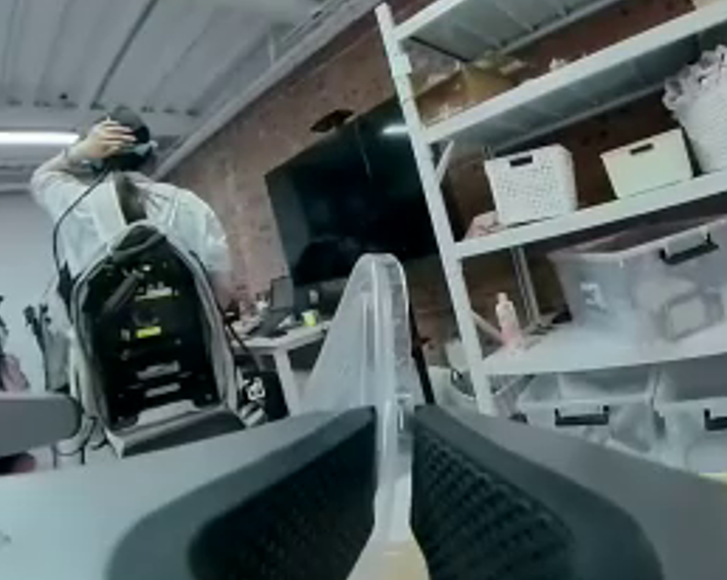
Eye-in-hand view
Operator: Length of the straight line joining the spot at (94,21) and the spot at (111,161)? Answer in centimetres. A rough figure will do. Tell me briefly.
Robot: The spot at (94,21) and the spot at (111,161) are 203 centimetres apart.
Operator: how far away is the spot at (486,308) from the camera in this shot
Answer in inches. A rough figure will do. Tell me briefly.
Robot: The spot at (486,308) appears at a camera distance of 83 inches.
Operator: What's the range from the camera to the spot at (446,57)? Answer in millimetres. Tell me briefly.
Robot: The camera is separated from the spot at (446,57) by 1681 millimetres.
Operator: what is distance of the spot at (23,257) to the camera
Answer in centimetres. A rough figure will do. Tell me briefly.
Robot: The distance from the camera to the spot at (23,257) is 418 centimetres.
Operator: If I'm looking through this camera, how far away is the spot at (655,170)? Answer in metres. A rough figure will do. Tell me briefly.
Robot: Along the camera's viewing axis, the spot at (655,170) is 1.01 metres out.
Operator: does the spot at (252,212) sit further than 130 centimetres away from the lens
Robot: yep
